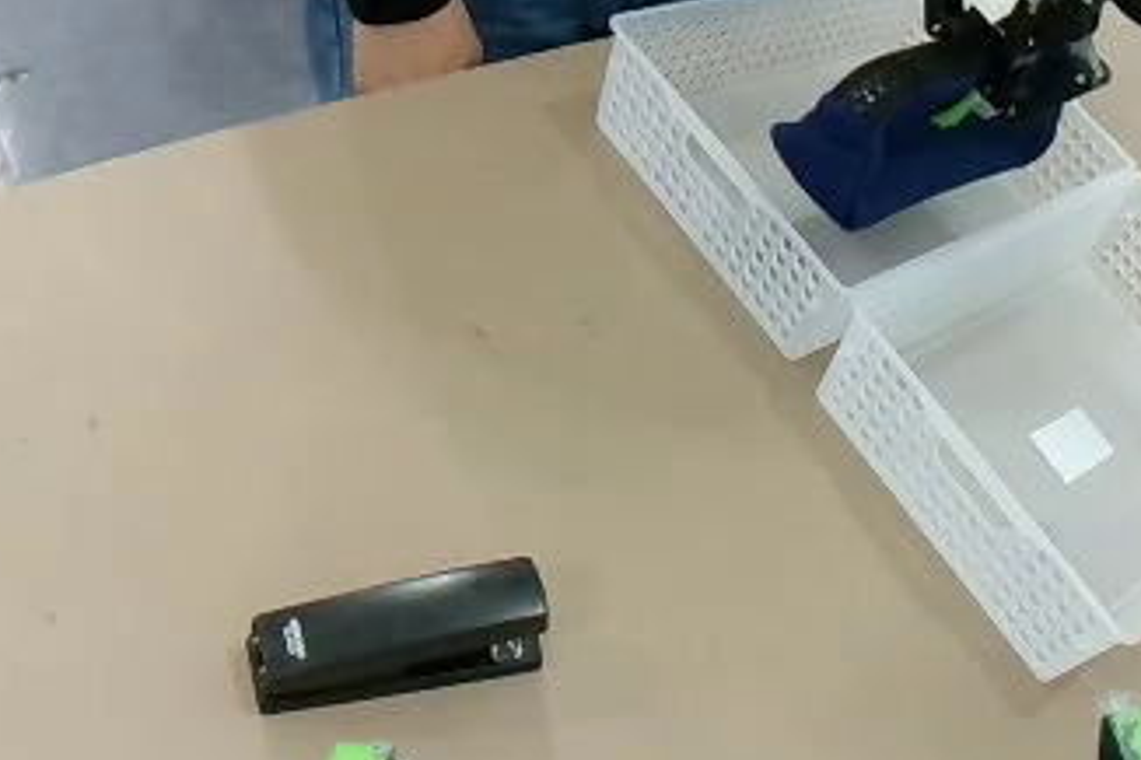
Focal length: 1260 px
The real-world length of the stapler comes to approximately 11.6cm.
